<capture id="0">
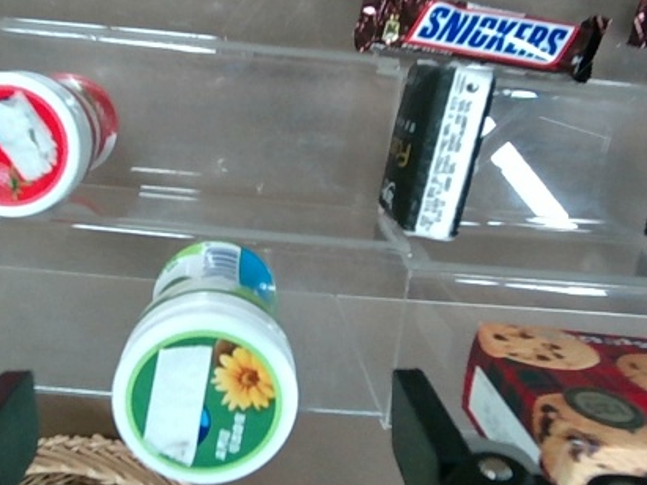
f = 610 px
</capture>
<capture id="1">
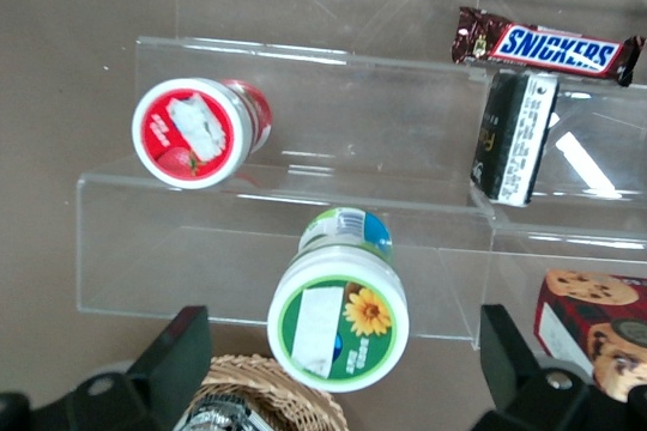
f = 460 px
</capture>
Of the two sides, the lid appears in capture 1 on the left.
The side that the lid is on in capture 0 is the left.
